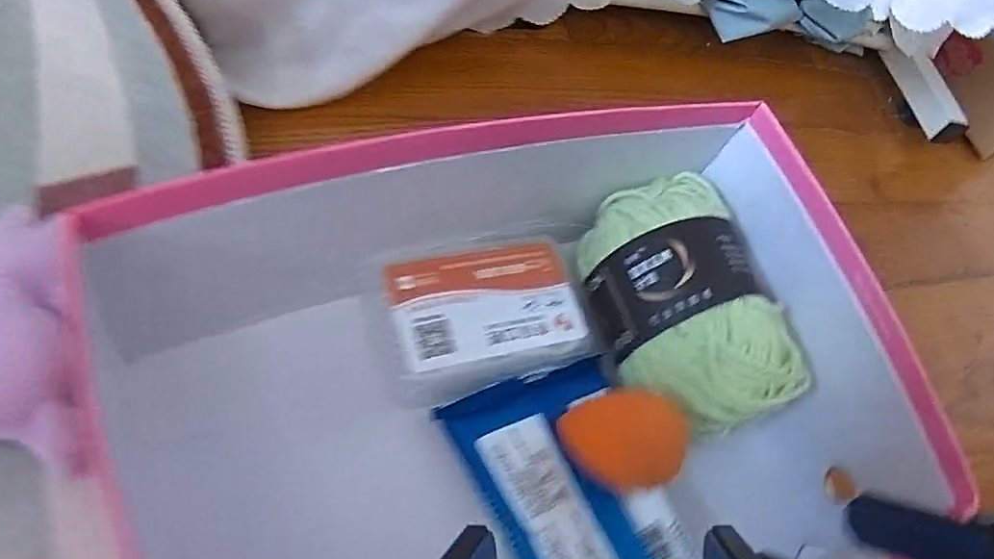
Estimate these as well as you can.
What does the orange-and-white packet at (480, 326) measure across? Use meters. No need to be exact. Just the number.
0.06
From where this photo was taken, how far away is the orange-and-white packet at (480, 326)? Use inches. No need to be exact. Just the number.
11
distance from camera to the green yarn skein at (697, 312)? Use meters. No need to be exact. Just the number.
0.29
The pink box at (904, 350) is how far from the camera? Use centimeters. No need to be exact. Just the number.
28
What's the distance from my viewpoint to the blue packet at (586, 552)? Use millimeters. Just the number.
281
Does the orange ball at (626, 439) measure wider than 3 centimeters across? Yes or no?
Yes
